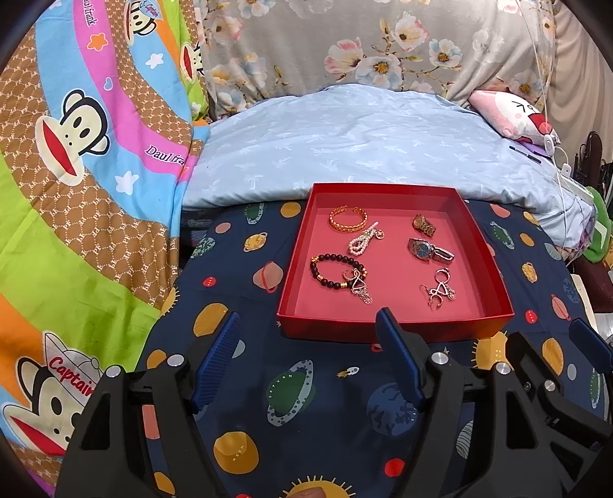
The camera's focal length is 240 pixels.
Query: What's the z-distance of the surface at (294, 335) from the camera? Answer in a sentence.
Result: Looking through the camera, the surface at (294, 335) is about 23.1 cm away.
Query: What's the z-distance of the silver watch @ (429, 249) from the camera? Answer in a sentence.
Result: Looking through the camera, the silver watch @ (429, 249) is about 28.3 cm away.
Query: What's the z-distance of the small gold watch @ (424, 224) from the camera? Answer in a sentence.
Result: Looking through the camera, the small gold watch @ (424, 224) is about 32.2 cm away.
